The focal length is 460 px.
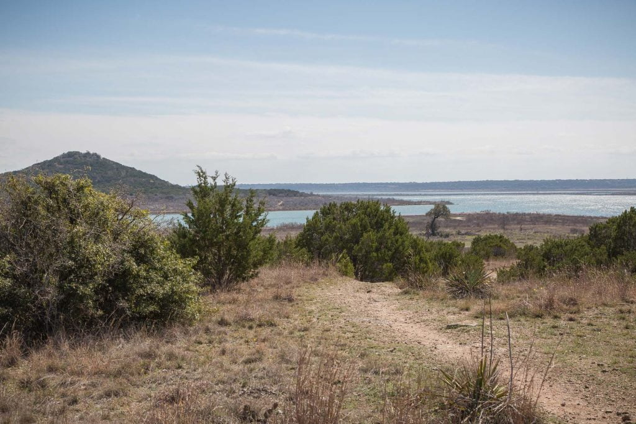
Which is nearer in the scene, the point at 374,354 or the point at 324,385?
the point at 324,385

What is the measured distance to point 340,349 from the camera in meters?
7.18

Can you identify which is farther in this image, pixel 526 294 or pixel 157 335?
pixel 526 294

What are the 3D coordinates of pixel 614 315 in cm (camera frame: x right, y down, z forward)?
(553, 193, 853)

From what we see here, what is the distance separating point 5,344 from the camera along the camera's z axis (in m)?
6.61

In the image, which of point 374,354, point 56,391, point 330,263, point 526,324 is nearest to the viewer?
point 56,391

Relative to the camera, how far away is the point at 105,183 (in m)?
72.9

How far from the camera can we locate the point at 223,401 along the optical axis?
5.22 meters

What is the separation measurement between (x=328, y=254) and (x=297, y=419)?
13920 mm

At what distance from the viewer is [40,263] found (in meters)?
7.01

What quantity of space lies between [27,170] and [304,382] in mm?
7240

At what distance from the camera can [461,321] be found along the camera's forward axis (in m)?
8.96

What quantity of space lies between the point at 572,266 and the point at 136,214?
43.8ft

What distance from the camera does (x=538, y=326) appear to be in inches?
323

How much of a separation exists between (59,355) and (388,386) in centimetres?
456

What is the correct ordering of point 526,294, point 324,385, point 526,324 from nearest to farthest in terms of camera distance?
1. point 324,385
2. point 526,324
3. point 526,294

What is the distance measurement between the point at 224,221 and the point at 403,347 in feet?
21.2

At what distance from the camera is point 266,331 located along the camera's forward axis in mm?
8289

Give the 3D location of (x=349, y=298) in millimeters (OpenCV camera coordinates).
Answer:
(793, 2175, 11562)

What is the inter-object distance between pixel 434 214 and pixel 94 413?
57.8 meters

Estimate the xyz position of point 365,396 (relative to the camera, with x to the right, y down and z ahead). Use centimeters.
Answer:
(56, 216, 535)

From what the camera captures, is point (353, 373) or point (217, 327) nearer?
point (353, 373)

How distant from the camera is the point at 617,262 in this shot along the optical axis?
1471 centimetres
